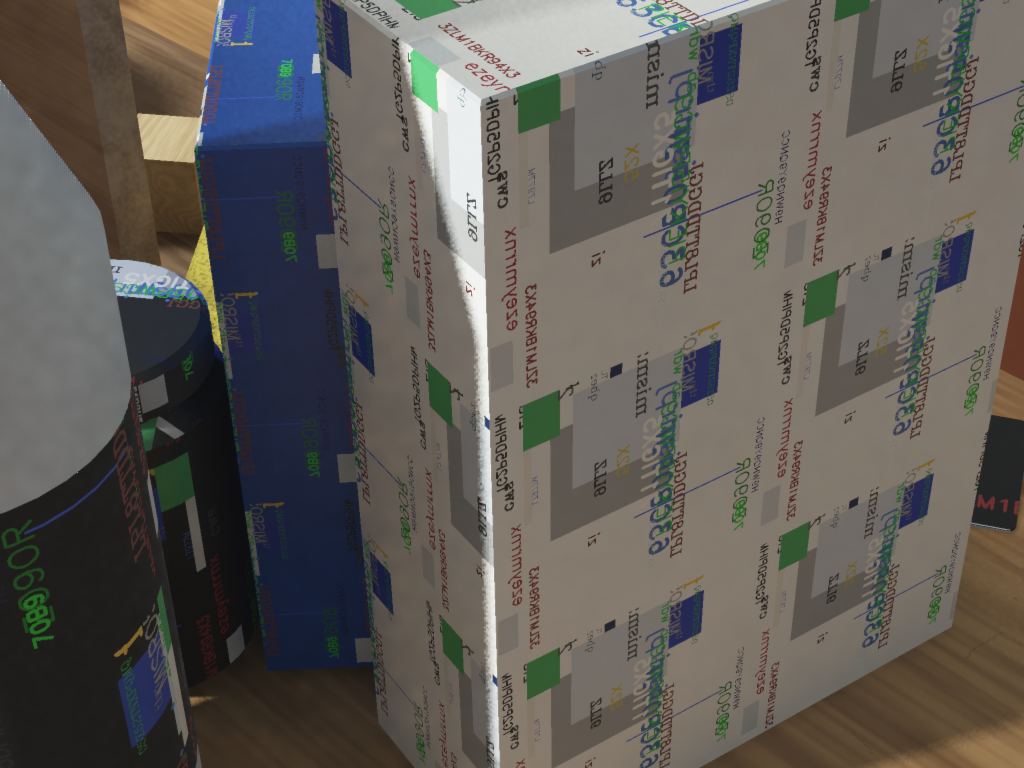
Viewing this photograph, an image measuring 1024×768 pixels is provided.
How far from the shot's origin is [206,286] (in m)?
0.586

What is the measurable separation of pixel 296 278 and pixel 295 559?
90 millimetres

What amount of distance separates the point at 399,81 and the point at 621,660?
0.523 ft

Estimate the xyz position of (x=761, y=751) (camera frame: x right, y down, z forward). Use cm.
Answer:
(6.6, 9.7, 49.0)

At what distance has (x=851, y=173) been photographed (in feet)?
1.288

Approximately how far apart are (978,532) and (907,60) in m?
0.213

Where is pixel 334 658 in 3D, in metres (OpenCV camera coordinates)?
(-0.049, 0.075, 0.509)

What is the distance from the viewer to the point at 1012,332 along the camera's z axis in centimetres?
171.7

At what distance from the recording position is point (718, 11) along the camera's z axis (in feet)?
1.147

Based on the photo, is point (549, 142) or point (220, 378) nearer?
point (549, 142)

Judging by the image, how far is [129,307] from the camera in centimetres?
46.0

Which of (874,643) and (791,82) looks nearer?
(791,82)

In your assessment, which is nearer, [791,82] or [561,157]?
[561,157]

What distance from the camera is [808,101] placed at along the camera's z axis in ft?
1.223

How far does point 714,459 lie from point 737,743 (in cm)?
10.7

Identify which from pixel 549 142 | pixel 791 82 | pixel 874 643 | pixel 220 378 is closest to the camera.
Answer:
pixel 549 142

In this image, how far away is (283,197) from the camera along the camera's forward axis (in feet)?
1.366

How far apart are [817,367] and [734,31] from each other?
99 millimetres

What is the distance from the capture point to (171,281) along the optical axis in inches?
18.45

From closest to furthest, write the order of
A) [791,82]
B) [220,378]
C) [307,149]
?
[791,82], [307,149], [220,378]

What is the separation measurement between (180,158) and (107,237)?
0.075 m

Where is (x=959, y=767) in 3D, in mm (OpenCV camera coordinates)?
(117, 100, 485)

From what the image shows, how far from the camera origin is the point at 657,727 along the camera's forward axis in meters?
0.463
